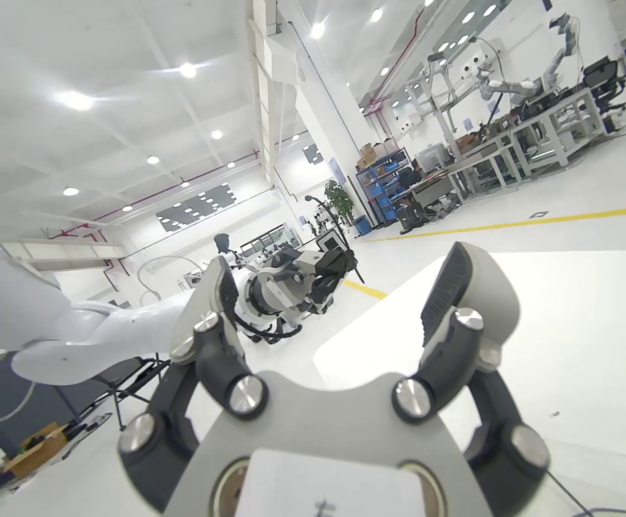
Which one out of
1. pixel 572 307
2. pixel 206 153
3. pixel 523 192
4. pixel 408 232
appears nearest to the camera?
pixel 572 307

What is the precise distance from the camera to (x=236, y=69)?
4442 mm

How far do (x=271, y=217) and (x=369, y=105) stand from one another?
4.514 meters

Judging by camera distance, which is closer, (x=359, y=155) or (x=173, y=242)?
(x=359, y=155)

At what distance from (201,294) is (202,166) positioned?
7664 mm

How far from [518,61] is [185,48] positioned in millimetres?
6023

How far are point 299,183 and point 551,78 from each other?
5.441 meters

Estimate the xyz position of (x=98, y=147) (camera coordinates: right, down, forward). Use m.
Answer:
(-4.623, -1.878, 4.321)

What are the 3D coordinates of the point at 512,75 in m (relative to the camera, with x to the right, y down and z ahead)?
(3.491, -3.222, 4.216)

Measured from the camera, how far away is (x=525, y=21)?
13.043ft

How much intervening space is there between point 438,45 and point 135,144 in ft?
23.921

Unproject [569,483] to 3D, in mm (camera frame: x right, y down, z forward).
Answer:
(224, 227, 200)

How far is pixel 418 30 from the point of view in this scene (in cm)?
515.1

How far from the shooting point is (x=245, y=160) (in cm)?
683.9

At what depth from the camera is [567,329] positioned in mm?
332

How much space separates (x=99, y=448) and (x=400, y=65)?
8.951m

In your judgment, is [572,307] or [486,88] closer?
[572,307]

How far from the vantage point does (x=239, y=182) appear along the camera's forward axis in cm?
676.5

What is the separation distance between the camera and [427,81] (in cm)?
391.4

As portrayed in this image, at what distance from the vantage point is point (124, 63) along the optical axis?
3.444 meters

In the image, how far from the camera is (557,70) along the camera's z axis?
10.875 ft

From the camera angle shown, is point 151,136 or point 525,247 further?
point 151,136

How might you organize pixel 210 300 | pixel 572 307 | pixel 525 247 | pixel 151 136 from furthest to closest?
1. pixel 151 136
2. pixel 525 247
3. pixel 572 307
4. pixel 210 300
